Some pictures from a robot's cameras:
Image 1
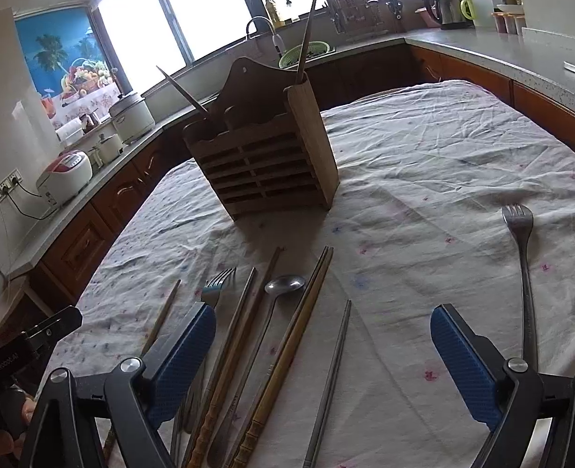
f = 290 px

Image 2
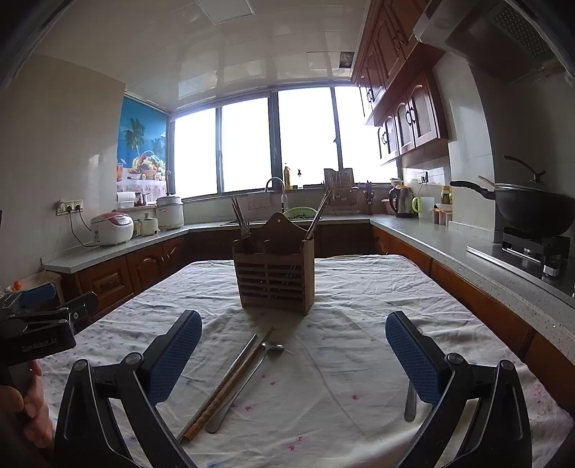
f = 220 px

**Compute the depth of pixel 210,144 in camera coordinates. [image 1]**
About 312 mm.

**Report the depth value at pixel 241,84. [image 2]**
About 1940 mm.

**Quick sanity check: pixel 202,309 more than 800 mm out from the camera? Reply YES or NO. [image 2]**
NO.

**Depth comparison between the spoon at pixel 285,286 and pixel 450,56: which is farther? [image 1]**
Pixel 450,56.

